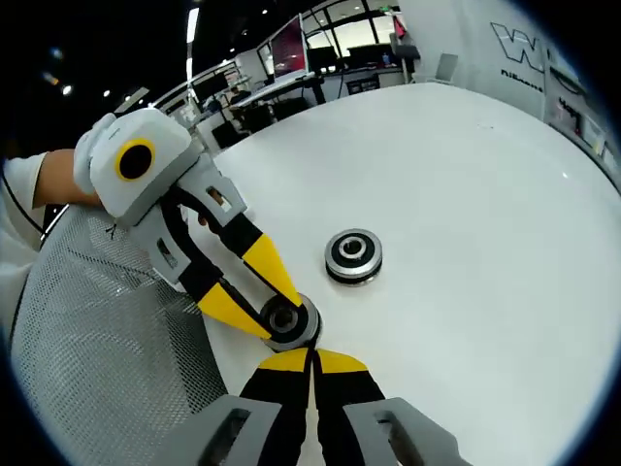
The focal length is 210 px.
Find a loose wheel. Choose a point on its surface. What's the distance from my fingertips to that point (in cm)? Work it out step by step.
Where the fingertips would meet: at (319, 341), depth: about 12.5 cm
Loose wheel: at (354, 254), depth: about 13.8 cm
Ahead = object depth - fingertip depth = 13.8 - 12.5 = 1.3 cm
Right of the fingertips: about 2.4 cm
Down from the fingertips: about -5.7 cm
Straight-line distance = sqrt(ahead^2 + right^2 + down^2) = sqrt(1.3^2 + 2.4^2 + (-5.7)^2) = 6.3 cm
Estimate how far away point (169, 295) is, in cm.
18.7
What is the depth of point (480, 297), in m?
0.11
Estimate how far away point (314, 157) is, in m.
0.29
